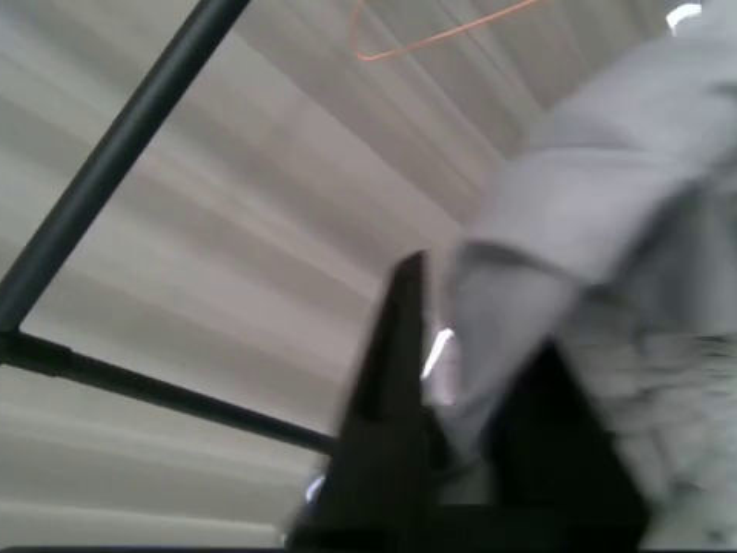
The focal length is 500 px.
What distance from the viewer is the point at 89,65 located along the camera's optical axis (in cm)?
84.7

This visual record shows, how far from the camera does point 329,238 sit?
1188mm

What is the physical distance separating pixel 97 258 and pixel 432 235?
0.78 m

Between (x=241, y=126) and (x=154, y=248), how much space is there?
297mm

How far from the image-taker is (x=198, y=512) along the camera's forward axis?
4.383 feet

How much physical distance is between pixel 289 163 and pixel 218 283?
0.997 feet

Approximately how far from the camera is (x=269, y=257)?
114.4 cm

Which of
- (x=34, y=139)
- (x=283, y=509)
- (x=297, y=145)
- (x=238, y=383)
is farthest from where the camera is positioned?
(x=283, y=509)

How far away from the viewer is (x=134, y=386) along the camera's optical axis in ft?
1.49

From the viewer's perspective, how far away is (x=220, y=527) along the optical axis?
138.3 cm

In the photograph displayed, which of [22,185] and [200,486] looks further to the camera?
[200,486]

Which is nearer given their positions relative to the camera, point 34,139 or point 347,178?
point 34,139

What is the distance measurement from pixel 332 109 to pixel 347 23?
0.17m

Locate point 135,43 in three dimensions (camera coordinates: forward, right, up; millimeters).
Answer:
(867, -390, 395)

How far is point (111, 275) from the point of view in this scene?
3.293 ft

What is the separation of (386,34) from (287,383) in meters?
0.87

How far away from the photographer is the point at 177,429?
1.21m

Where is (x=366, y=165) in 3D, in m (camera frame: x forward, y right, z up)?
(1.155, 0.001, 0.258)

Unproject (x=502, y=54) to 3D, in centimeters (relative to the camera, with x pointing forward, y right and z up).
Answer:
(118.7, 33.3, 54.3)

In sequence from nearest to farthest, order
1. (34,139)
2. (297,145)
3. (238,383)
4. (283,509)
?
(34,139)
(297,145)
(238,383)
(283,509)

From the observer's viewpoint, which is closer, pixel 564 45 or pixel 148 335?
pixel 148 335

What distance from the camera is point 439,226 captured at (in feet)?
4.37

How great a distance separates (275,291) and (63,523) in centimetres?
69.6
